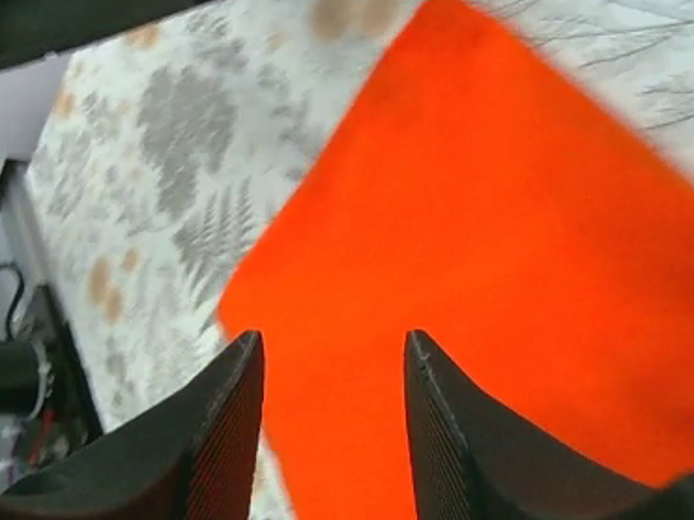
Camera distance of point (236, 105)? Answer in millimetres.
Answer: 462 mm
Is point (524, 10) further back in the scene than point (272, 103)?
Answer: Nope
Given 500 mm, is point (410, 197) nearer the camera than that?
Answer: Yep
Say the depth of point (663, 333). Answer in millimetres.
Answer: 224 mm
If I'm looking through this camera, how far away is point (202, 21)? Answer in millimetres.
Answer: 517 mm
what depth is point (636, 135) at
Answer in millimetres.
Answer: 250 mm
